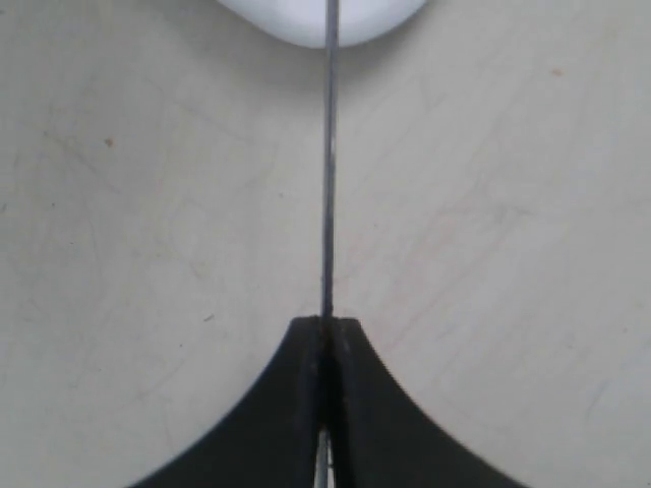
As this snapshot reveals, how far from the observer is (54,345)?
0.192 meters

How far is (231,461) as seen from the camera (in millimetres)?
63

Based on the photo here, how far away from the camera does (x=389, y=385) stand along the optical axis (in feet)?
0.281

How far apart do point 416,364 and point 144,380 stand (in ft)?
0.330

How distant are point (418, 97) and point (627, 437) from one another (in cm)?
11.0

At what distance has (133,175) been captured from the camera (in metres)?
0.159

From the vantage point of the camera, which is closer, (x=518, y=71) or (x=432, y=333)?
(x=518, y=71)

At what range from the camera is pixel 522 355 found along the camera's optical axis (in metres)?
0.141

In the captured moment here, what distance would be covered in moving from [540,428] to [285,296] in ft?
0.275

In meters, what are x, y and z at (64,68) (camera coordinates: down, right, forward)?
(-0.047, -0.079, 0.154)

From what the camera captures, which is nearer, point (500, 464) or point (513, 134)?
point (513, 134)

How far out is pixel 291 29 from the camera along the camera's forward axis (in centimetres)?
12.3

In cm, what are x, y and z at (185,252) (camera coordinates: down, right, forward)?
(1.0, -4.5, 16.3)

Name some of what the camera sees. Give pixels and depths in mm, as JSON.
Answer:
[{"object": "skewer", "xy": [328, 183], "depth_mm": 141}, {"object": "tray", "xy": [306, 20], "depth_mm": 122}]

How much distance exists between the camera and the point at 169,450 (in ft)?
0.634

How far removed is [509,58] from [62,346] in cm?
18.1

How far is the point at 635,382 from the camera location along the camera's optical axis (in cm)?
13.4

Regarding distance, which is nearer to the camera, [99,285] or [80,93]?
[80,93]
